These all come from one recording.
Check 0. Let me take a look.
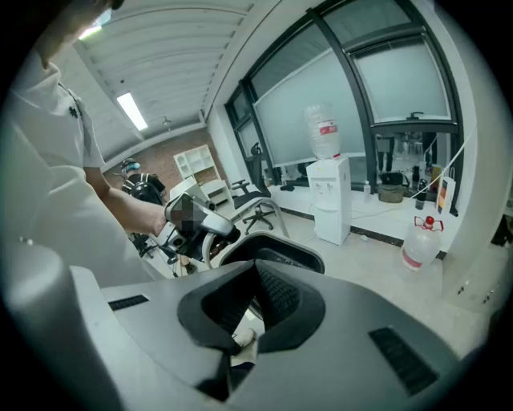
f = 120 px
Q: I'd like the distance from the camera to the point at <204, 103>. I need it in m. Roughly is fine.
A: 2.5 metres
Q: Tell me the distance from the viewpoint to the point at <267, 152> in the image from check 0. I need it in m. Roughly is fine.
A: 2.2 metres
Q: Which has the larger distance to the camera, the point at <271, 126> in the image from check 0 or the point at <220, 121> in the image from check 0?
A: the point at <220, 121> in the image from check 0
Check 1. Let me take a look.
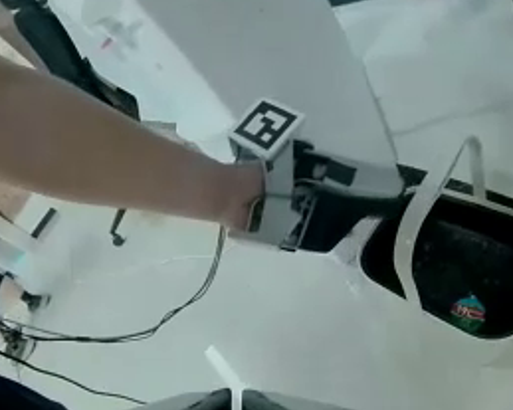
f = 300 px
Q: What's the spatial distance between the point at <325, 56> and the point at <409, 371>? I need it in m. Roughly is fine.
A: 0.6 metres
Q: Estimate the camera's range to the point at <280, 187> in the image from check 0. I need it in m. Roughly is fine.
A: 2.3 metres
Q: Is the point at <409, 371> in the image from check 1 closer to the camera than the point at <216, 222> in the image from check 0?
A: nope
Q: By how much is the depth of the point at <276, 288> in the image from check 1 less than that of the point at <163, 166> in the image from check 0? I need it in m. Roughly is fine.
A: 2.0 metres
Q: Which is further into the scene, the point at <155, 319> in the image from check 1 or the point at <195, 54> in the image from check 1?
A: the point at <155, 319> in the image from check 1
